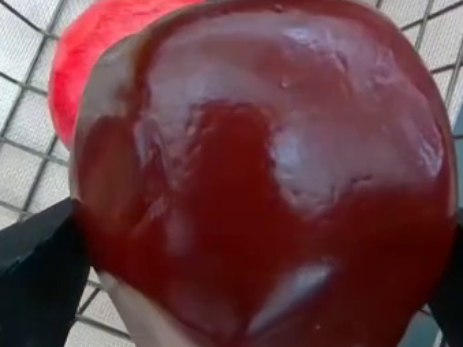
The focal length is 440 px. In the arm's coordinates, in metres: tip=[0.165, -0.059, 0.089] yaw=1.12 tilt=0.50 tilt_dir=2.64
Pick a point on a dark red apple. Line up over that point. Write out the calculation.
Dark red apple: pixel (262, 159)
Going straight down, the gripper lands at: (245, 206)
Error right in the image ≈ -0.003 m
Error up in the image ≈ 0.008 m
Image right, in the arm's axes = (cos(yaw), sin(yaw)) = (cos(1.12), sin(1.12)) = (0.436, 0.900)
Image up, in the arm's axes = (-sin(yaw), cos(yaw)) = (-0.900, 0.436)
Move = error right · image right + error up · image up = -0.003 · (0.436, 0.900) + 0.008 · (-0.900, 0.436) = (-0.009, 0.001) m
Target = tip + move = (0.165, -0.059) + (-0.009, 0.001) = (0.156, -0.058) m
Distance to move = √((-0.009)² + 0.001²) = 0.009 m
Lined up before moving (within 0.02 m)? 0.009 < 0.02, so yes
